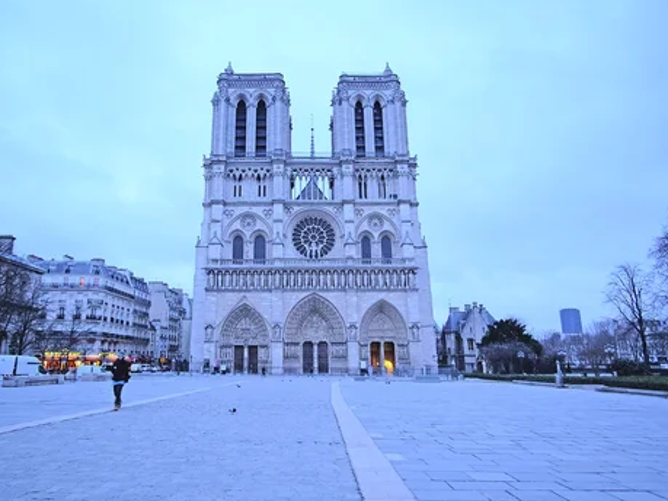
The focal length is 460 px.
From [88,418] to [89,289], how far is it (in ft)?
150

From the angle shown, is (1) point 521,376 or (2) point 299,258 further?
(2) point 299,258

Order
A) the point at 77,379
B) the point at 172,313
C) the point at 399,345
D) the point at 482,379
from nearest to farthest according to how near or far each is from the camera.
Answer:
1. the point at 77,379
2. the point at 482,379
3. the point at 399,345
4. the point at 172,313

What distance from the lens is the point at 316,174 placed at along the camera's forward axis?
2003 inches

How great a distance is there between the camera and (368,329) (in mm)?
46073

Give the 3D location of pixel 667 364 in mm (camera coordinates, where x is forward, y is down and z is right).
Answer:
(46010, 11088, 32189)

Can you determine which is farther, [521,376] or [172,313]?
[172,313]

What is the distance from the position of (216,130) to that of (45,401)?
41.0m

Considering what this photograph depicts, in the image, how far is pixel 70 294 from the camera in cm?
4908

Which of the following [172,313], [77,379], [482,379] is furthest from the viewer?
[172,313]

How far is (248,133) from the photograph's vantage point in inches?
2013

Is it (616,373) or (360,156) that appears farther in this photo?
(360,156)

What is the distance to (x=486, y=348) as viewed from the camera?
47540 mm

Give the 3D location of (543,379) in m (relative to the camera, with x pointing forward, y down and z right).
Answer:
(26.72, 7.37, 11.93)

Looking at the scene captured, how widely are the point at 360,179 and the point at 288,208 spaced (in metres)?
8.59

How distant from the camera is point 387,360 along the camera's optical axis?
46240 millimetres

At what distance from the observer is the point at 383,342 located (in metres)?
46.2

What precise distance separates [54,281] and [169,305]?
25.1 metres

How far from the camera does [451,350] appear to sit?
6810 centimetres

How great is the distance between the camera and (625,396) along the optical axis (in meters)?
16.6

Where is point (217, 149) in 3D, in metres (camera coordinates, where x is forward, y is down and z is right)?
(49.48, -10.98, -12.68)

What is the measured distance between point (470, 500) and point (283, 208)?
45166 millimetres

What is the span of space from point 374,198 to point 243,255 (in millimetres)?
15335
